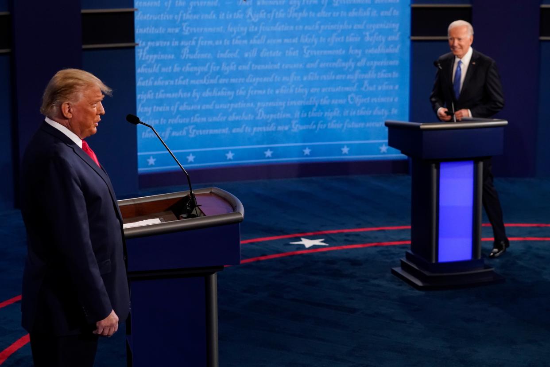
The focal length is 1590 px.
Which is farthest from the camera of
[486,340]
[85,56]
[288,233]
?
[85,56]

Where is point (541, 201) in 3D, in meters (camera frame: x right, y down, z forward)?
(2.76, 0.19, 16.41)

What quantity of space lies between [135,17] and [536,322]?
907 centimetres

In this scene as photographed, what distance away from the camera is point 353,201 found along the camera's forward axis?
1661 centimetres

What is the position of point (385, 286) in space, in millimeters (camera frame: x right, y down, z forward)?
(750, 697, 10742)

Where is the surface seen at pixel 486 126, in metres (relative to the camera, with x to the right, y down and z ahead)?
(1.39, -0.38, 10.41)

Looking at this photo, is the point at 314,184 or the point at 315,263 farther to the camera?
the point at 314,184

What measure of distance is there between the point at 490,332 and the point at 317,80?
406 inches

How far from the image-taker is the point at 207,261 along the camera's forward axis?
5.93 meters

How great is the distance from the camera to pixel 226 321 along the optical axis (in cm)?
944

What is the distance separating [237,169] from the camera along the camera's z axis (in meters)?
18.7

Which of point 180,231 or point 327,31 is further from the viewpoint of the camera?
point 327,31

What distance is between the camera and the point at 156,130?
59.2 ft

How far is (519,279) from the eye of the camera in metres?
10.9

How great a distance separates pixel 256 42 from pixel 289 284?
7971 mm

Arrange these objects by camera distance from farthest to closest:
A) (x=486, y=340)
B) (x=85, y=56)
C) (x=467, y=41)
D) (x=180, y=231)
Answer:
(x=85, y=56) > (x=467, y=41) > (x=486, y=340) > (x=180, y=231)

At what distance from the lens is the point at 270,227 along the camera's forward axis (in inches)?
567

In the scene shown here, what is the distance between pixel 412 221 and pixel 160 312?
5356 mm

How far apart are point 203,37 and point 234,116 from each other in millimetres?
1093

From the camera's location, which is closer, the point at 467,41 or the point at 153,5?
the point at 467,41

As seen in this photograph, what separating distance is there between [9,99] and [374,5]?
5020 mm

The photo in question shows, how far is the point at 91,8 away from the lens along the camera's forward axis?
53.8 feet

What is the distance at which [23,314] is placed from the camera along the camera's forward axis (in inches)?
201
